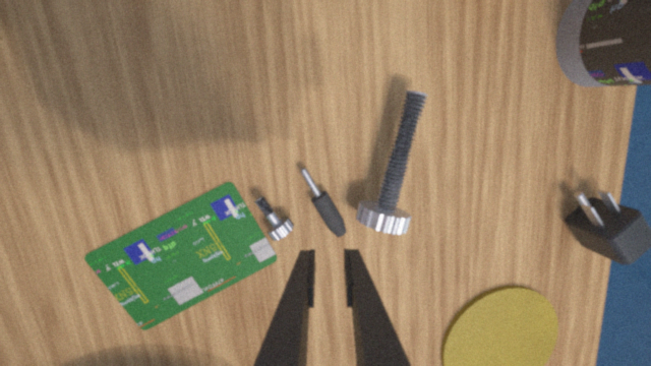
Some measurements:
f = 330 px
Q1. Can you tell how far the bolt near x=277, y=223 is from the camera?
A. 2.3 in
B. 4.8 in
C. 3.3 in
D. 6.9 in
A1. D.

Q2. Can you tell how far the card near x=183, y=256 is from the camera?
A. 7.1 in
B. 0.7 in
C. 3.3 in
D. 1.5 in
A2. A.

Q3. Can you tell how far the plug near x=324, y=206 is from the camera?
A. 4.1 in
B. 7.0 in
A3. B.

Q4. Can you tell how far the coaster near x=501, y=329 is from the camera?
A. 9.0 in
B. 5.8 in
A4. A.

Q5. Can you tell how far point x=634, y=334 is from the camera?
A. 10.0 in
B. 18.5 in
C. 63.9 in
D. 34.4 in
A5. C.

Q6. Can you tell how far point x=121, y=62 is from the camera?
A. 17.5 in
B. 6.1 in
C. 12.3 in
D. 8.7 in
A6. B.

